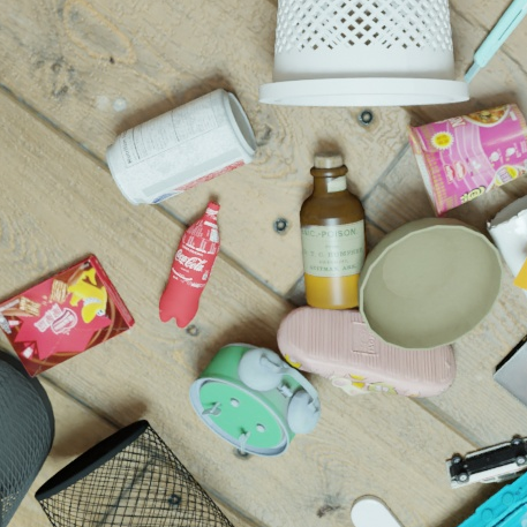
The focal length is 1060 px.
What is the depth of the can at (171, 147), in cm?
106.8
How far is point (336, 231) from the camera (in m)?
1.06
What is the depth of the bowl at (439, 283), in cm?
108.3
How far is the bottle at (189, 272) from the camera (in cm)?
112.7
